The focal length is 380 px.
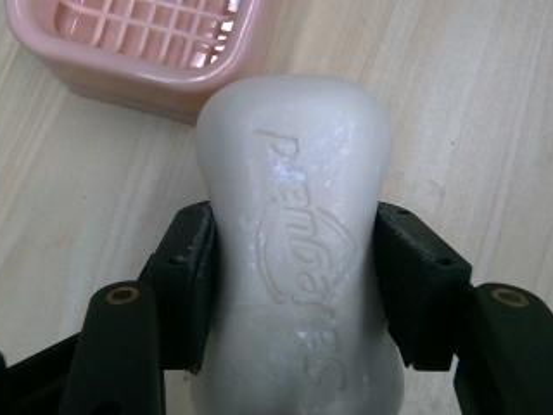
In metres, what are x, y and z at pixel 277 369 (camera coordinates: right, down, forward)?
(0.000, 0.030, 0.068)

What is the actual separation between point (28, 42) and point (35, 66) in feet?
0.118

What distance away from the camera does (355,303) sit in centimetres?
7.3

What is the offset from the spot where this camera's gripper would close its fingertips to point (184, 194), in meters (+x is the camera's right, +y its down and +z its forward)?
(-0.041, -0.013, 0.034)

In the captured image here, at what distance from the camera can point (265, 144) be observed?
7.4cm

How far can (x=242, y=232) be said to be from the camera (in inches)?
2.87

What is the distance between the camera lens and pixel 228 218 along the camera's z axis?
75mm

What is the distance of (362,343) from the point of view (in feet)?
0.236

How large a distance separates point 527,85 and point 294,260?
145 mm

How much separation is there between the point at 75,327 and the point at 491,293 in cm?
14.2

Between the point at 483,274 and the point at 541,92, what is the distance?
7.9 centimetres

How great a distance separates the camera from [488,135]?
15.5 centimetres

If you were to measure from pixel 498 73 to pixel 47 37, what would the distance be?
0.171 m

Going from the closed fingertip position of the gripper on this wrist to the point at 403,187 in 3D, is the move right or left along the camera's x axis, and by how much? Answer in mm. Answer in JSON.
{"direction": "right", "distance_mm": 46}

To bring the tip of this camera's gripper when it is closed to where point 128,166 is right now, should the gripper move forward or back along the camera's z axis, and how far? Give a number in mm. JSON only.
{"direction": "forward", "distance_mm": 34}

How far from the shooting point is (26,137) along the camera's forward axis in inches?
5.82

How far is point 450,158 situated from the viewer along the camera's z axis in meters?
0.154

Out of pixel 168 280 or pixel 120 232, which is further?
pixel 120 232

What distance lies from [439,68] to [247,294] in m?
0.135

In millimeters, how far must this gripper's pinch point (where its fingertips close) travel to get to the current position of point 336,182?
42

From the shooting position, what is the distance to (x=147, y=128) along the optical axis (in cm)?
15.0

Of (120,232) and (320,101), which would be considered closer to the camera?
(320,101)

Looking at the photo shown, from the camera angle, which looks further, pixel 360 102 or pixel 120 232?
pixel 120 232

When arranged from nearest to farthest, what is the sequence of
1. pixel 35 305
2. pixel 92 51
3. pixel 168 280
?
pixel 168 280
pixel 92 51
pixel 35 305

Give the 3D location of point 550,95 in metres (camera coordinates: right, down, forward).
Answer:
(0.112, -0.046, 0.157)

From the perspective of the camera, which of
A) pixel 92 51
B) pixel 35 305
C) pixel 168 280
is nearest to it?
pixel 168 280

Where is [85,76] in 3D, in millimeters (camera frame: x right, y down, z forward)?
(-67, -46, 128)
